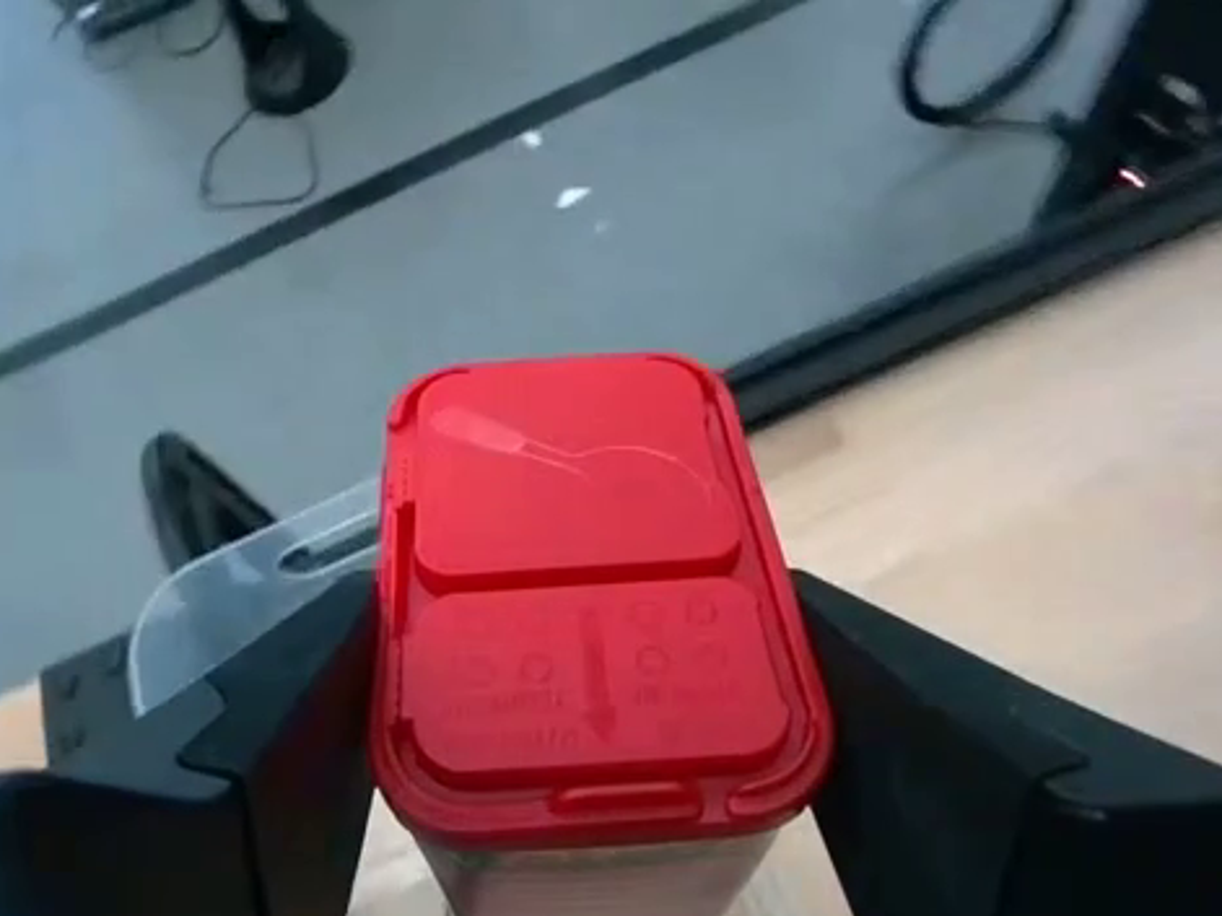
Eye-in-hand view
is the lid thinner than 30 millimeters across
No.
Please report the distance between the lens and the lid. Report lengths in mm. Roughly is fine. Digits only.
79
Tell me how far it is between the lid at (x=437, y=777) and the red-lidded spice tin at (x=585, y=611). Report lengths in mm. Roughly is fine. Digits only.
22
